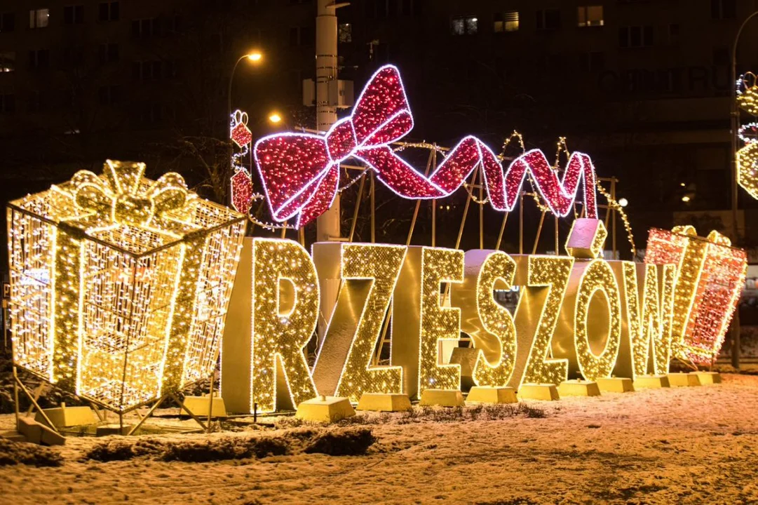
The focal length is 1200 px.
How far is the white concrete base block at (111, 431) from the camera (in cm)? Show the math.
Opposite edges: (95, 430), (131, 428)
Physical size ≈ 35.7 cm
Apparent size = √((131 − 95)² + (430 − 428)²) = 36 px
Distance from the camera = focal length × physical size / apparent size = 1200 × 35.7 / 36 = 1190.0 cm
